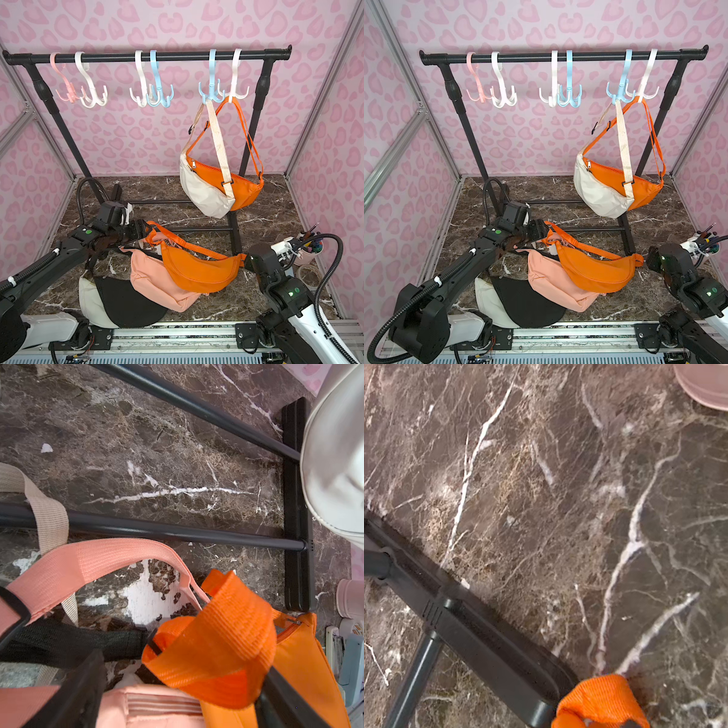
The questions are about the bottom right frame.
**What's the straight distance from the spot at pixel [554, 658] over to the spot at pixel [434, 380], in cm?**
29.3 cm

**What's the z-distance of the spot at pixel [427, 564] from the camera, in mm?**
330 mm

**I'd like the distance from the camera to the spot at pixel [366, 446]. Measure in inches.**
16.9 in

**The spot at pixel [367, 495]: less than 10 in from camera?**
no

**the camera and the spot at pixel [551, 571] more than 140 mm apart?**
yes

